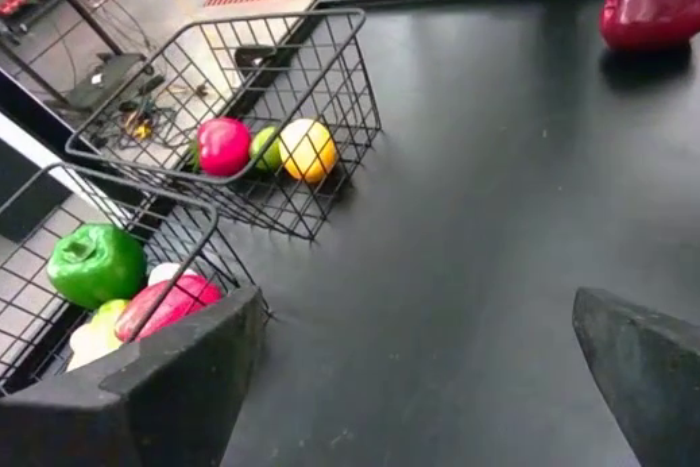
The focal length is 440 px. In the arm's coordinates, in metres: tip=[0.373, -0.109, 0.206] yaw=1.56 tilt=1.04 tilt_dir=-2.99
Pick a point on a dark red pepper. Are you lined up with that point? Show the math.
Dark red pepper: pixel (656, 12)
Spot straight below the gripper: (494, 462)
Gap right in the image ≈ 0.197 m
Gap up in the image ≈ 0.325 m
Image right, in the arm's axes = (cos(yaw), sin(yaw)) = (cos(1.56), sin(1.56)) = (0.011, 1.000)
Image up, in the arm's axes = (-sin(yaw), cos(yaw)) = (-1.000, 0.011)
Move = gap right × image right + gap up × image up = 0.197 × (0.011, 1.000) + 0.325 × (-1.000, 0.011) = (-0.323, 0.201) m
Goal = tip + move = (0.373, -0.109) + (-0.323, 0.201) = (0.050, 0.092) m
Distance to move = √((-0.323)² + 0.201²) = 0.380 m
Lined up (within 0.02 m)? 0.380 ≥ 0.02, so no
